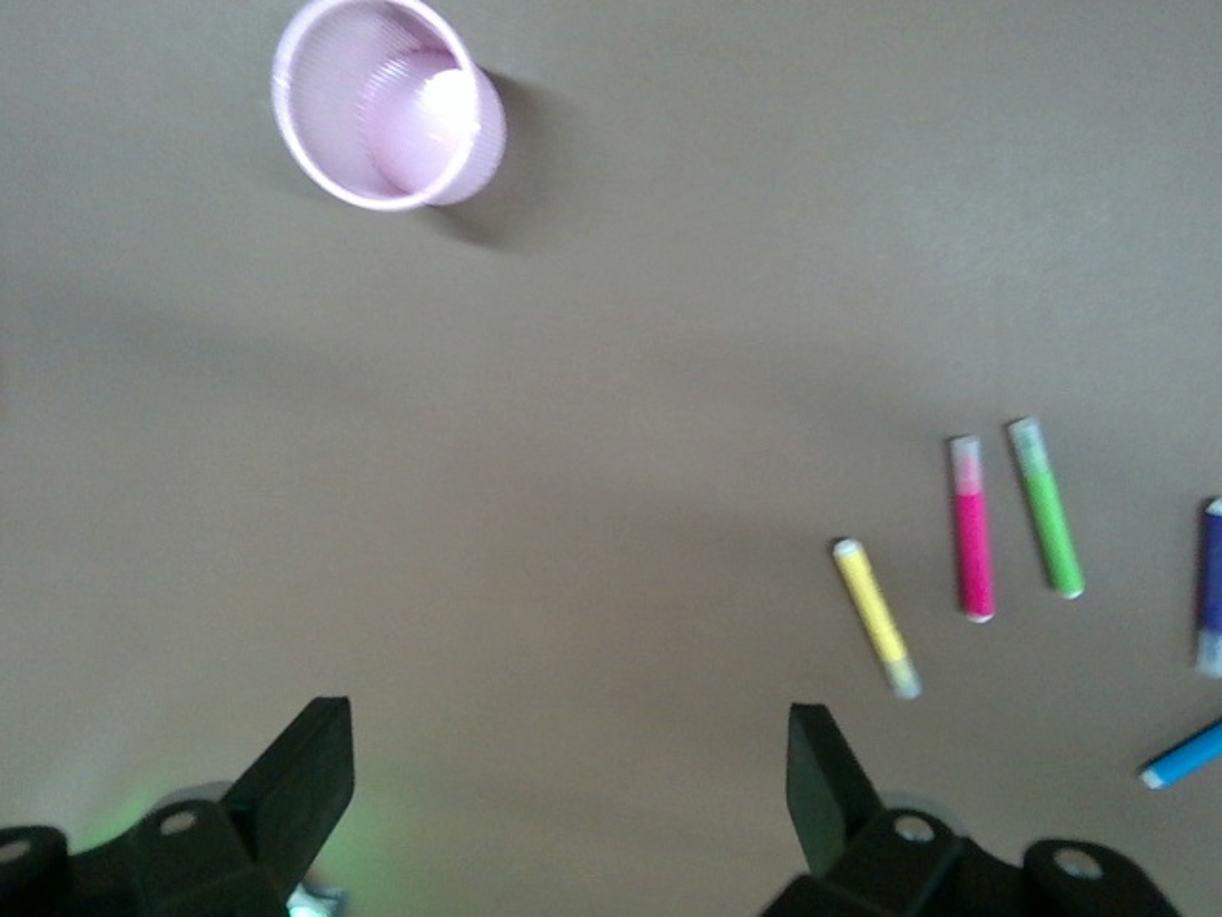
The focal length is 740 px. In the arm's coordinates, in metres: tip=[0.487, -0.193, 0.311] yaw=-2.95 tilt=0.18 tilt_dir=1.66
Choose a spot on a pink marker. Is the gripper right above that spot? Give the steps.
Pink marker: pixel (972, 526)
Where the gripper would land: (609, 432)
Gap right in the image ≈ 0.236 m
Gap up in the image ≈ -0.066 m
Image right, in the arm's axes = (cos(yaw), sin(yaw)) = (cos(-2.95), sin(-2.95)) = (-0.982, -0.190)
Image up, in the arm's axes = (-sin(yaw), cos(yaw)) = (0.190, -0.982)
Move = gap right × image right + gap up × image up = 0.236 × (-0.982, -0.190) + (-0.066) × (0.190, -0.982) = (-0.244, 0.020) m
New position = tip + move = (0.487, -0.193) + (-0.244, 0.020) = (0.243, -0.173) m
Length of the move = √((-0.244)² + 0.020²) = 0.245 m
Lined up (within 0.02 m)? 0.245 ≥ 0.02, so no
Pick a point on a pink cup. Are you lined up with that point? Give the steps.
Pink cup: pixel (386, 128)
Where the gripper would land: (609, 432)
Gap right in the image ≈ -0.119 m
Gap up in the image ≈ 0.177 m
Image right, in the arm's axes = (cos(yaw), sin(yaw)) = (cos(-2.95), sin(-2.95)) = (-0.982, -0.190)
Image up, in the arm's axes = (-sin(yaw), cos(yaw)) = (0.190, -0.982)
Move = gap right × image right + gap up × image up = -0.119 × (-0.982, -0.190) + 0.177 × (0.190, -0.982) = (0.150, -0.151) m
New position = tip + move = (0.487, -0.193) + (0.150, -0.151) = (0.637, -0.344) m
Length of the move = √(0.150² + (-0.151)²) = 0.213 m
Lined up (within 0.02 m)? 0.213 ≥ 0.02, so no
